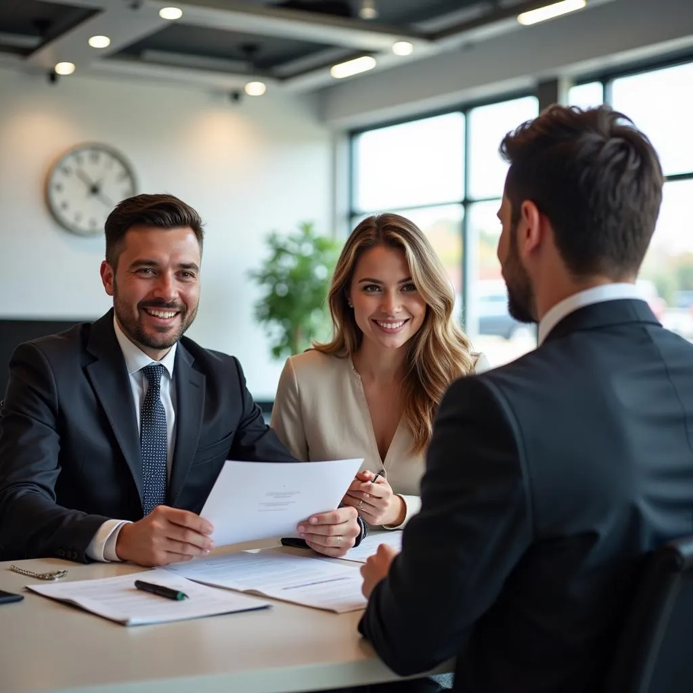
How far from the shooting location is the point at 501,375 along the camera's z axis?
4.02 ft

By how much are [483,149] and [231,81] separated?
222 cm

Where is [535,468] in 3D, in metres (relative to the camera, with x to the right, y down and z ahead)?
(0.22, 0.14, 1.17)

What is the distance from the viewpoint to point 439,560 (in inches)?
47.4

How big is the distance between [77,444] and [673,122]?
5445 millimetres

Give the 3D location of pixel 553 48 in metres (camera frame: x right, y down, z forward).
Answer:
(1.46, -2.11, 7.04)

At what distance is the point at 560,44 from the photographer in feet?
22.9

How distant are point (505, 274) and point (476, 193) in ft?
23.1

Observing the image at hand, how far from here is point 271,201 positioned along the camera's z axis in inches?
364

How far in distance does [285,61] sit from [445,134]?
1.51 meters

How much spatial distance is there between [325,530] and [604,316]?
87 centimetres

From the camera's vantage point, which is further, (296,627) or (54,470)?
(54,470)

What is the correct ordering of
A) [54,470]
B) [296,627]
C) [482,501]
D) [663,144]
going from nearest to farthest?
1. [482,501]
2. [296,627]
3. [54,470]
4. [663,144]

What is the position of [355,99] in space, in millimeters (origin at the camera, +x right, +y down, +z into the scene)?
(83, -2252, 9062)

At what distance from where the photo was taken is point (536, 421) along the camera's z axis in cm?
119

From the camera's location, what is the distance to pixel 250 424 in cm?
260

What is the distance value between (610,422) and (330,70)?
280 inches

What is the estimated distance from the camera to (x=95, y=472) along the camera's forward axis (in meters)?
2.25

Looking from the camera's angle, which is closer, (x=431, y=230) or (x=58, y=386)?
(x=58, y=386)

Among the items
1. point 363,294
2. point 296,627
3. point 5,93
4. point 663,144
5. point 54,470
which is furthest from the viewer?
point 5,93

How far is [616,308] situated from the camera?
4.33 feet

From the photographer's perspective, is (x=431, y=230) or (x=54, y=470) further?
(x=431, y=230)

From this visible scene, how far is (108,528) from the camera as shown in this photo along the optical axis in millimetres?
1919
